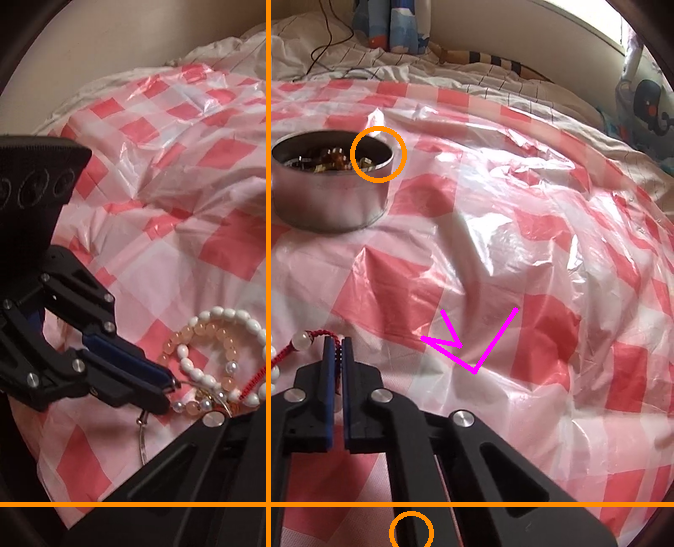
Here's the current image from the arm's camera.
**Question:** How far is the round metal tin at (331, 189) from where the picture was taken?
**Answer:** 162 millimeters from the camera.

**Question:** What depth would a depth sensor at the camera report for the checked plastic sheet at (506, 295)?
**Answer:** Approximately 131 millimeters.

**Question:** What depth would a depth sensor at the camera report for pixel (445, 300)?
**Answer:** 143 millimeters, roughly.

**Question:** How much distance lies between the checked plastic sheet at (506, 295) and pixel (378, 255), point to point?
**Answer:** I get 84 millimeters.

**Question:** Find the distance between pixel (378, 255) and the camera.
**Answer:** It's roughly 159 millimeters from the lens.

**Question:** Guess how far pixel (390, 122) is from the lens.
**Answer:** 279 millimeters or so.

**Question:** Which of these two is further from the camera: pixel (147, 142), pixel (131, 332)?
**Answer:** Pixel (147, 142), by depth.

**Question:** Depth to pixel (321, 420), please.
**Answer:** Approximately 70 millimeters.

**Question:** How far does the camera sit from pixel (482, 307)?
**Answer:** It's 134 millimeters away.

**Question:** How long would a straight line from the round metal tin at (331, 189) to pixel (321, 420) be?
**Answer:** That's roughly 137 millimeters.

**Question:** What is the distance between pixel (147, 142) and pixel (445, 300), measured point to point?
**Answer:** It comes to 434 millimeters.

